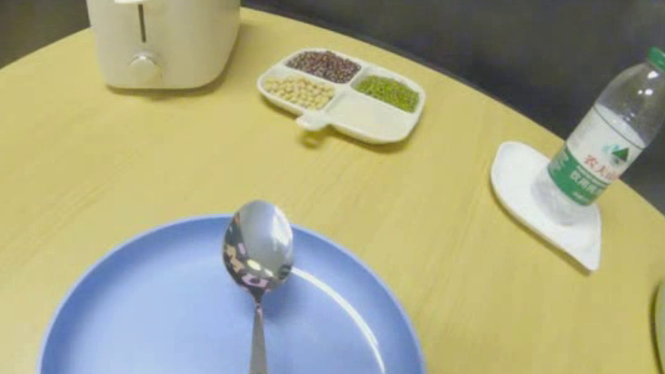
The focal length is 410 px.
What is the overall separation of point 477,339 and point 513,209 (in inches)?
6.06

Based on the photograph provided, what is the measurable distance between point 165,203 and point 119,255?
80 millimetres

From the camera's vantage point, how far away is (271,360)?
0.20 metres

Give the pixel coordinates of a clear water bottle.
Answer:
[609, 134]

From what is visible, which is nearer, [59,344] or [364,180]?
[59,344]

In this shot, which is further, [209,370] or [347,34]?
[347,34]

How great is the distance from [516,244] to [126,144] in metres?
0.35

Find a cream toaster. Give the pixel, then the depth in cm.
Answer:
[163, 10], 30.3 cm

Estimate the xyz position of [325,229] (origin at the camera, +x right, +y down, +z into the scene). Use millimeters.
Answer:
(-5, 34, 291)

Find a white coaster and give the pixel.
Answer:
(543,206)

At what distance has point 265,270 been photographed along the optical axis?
7.51 inches

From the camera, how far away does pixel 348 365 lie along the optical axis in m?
0.21

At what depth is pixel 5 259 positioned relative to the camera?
216mm

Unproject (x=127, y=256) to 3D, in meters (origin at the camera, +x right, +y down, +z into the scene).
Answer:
(-0.117, 0.043, 0.209)

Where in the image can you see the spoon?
(259, 303)

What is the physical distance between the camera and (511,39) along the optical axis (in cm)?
51.7

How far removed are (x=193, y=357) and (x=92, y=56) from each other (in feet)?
1.47

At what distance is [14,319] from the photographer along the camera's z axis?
186 mm

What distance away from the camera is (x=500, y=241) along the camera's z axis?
323 millimetres

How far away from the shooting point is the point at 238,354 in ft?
0.66

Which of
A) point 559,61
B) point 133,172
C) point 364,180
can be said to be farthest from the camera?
point 559,61

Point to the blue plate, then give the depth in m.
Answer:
(129,352), 0.183 m
